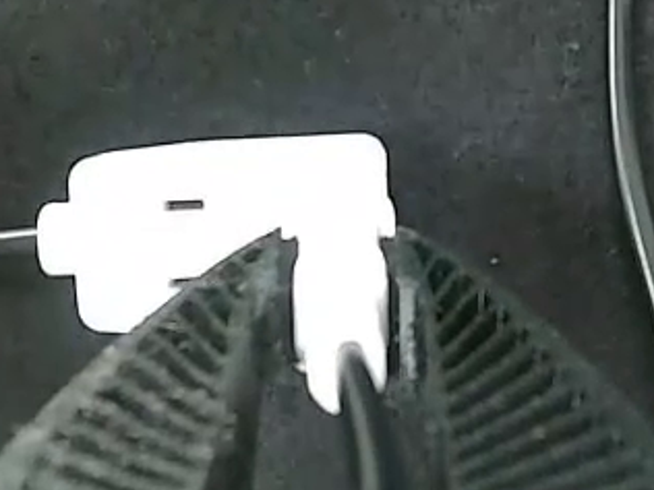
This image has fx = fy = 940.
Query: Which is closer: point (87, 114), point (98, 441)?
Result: That's point (98, 441).
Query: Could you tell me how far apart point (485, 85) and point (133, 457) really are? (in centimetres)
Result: The distance is about 9 cm.
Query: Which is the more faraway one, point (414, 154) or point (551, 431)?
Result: Point (414, 154) is further away.
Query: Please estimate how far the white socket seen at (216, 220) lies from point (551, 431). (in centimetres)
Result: It comes to 7 cm.
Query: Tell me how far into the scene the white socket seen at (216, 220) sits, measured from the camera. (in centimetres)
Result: The white socket seen at (216, 220) sits about 14 cm away.
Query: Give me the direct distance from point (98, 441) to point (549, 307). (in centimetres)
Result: About 9 cm, straight-line.
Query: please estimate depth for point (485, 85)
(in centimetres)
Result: 15 cm or so.
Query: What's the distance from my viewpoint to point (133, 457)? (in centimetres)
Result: It's 9 cm away.
